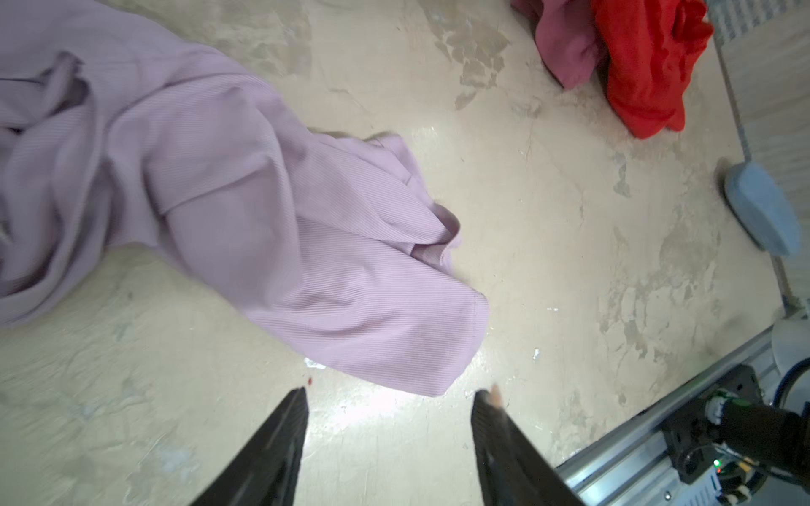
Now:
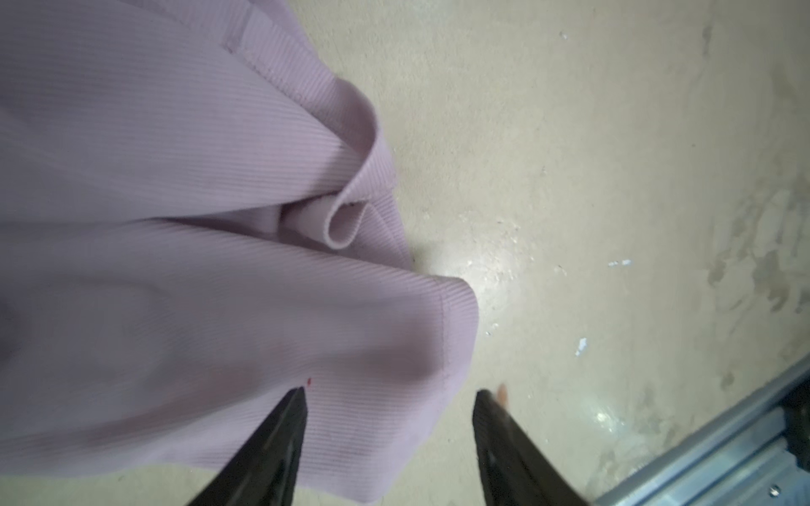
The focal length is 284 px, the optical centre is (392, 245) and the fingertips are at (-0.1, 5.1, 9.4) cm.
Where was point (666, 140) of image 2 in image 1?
[569, 251]
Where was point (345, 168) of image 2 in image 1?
[443, 235]
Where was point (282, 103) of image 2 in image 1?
[421, 204]
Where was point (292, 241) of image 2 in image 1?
[420, 260]
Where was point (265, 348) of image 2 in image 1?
[407, 306]
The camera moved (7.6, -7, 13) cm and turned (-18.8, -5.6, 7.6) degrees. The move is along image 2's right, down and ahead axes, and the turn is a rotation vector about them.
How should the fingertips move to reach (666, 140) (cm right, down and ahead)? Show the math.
Same point in image 1: (569, 251)
Lens distortion: small
Without the rotation = (569, 251) rotated by (18.8, 5.6, -7.6) degrees = (616, 122)
Disparity in x = 616 - 666 = -50 px
Pixels from centre = 616 - 392 = 224 px
Depth = (focal length * move right - pixels from centre * move ahead) / disparity = (284 * 7.6 - 224 * 13) / (-50) = (2158.4 - 2912) / (-50) = -753.6 / (-50) = 15.1 cm
Right of the camera: about 14.7 cm
Down from the camera: about -5.2 cm
From the fingertips = (right, down, depth) - fingertips = (14.7, -5.2, 15.1) - (-0.1, 5.1, 9.4) = (14.8, -10.3, 5.7) cm
Is that point where the fingertips would close? no
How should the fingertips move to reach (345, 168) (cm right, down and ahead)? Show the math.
Same point in image 1: (443, 235)
Lens distortion: small
Without the rotation = (443, 235) rotated by (18.8, 5.6, -7.6) degrees = (469, 126)
Disparity in x = 469 - 345 = 124 px
Pixels from centre = 469 - 392 = 77 px
Depth = (focal length * move right - pixels from centre * move ahead) / disparity = (284 * 7.6 - 77 * 13) / 124 = (2158.4 - 1001) / 124 = 1157.4 / 124 = 9.3 cm
Right of the camera = (x - centre x) * depth / focal length = (345 - 392) * 9.3 / 284 = -1.5 cm
Down from the camera = (y - centre y) * depth / focal length = (168 - 245) * 9.3 / 284 = -2.5 cm
From the fingertips = (right, down, depth) - fingertips = (-1.5, -2.5, 9.3) - (-0.1, 5.1, 9.4) = (-1.4, -7.6, -0.1) cm
Is that point where the fingertips would close? no
